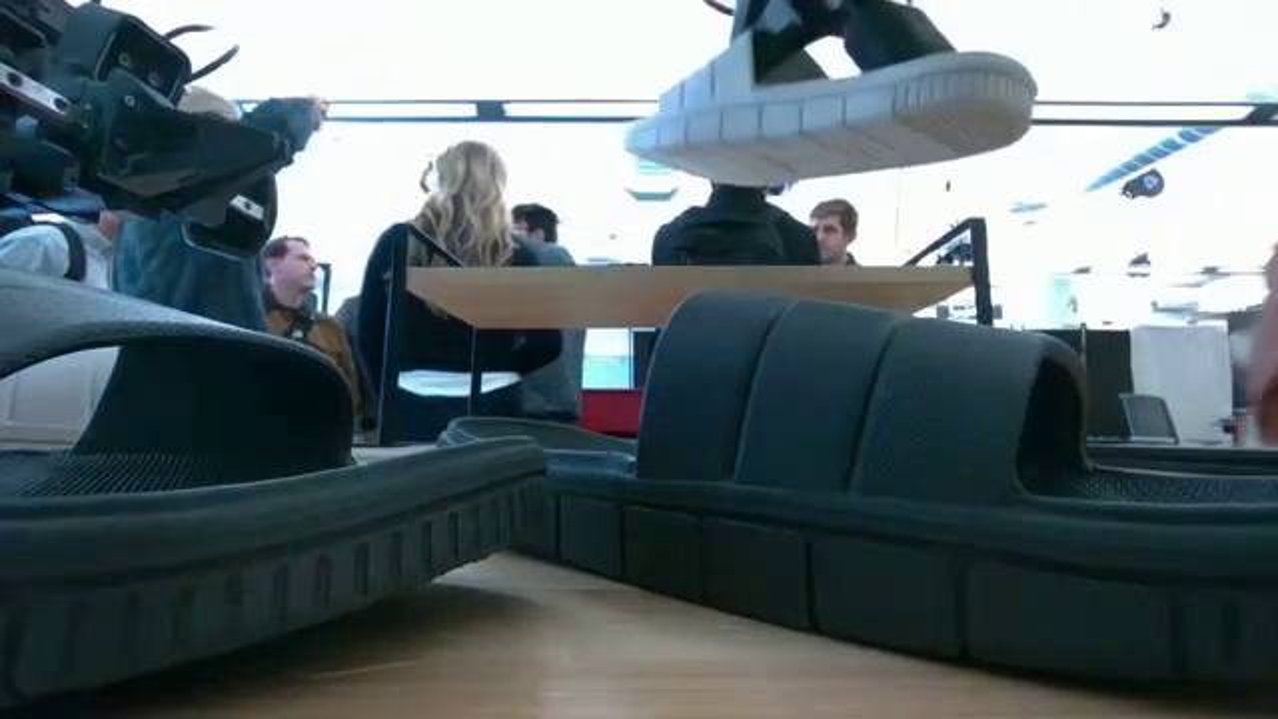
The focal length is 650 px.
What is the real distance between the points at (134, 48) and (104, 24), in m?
0.016
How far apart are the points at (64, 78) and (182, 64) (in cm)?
6.5
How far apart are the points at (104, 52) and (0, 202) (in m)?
0.107
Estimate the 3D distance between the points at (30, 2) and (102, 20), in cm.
6.5
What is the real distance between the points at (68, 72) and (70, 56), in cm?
1.2
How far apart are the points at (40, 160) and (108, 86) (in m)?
0.061
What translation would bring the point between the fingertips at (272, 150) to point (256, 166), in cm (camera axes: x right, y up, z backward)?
-1.0, -0.8, -0.3
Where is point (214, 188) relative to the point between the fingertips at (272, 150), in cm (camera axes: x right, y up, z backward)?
-3.7, -1.8, -0.8
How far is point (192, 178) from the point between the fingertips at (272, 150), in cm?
4.3
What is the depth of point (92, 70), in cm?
35.3
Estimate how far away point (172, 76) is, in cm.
39.3
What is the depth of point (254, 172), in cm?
35.8
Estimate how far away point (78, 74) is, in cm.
35.2
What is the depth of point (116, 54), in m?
0.361
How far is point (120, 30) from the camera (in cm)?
35.9
